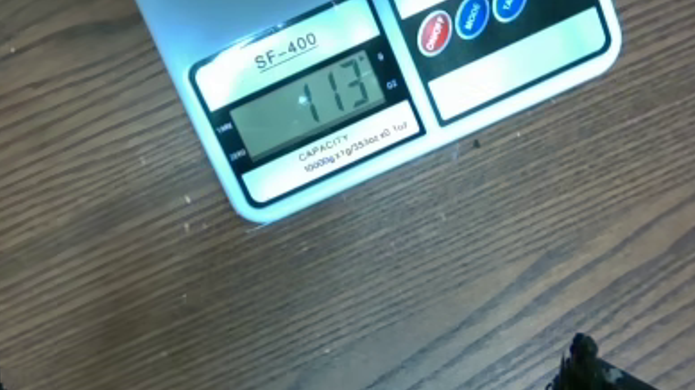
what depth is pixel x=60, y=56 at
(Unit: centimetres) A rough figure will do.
21 cm
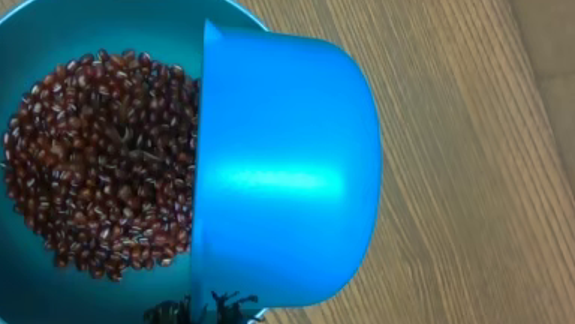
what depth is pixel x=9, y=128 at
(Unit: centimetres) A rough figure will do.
22 cm
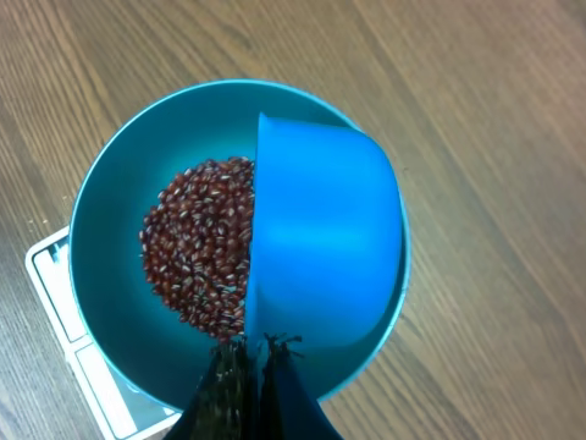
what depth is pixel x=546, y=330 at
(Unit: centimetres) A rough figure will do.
31 cm
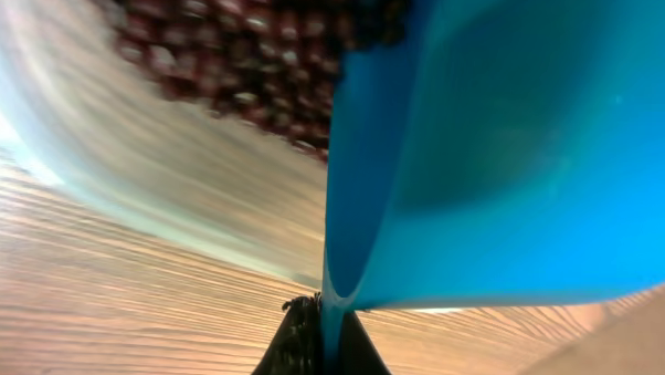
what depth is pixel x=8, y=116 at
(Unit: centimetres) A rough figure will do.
12 cm
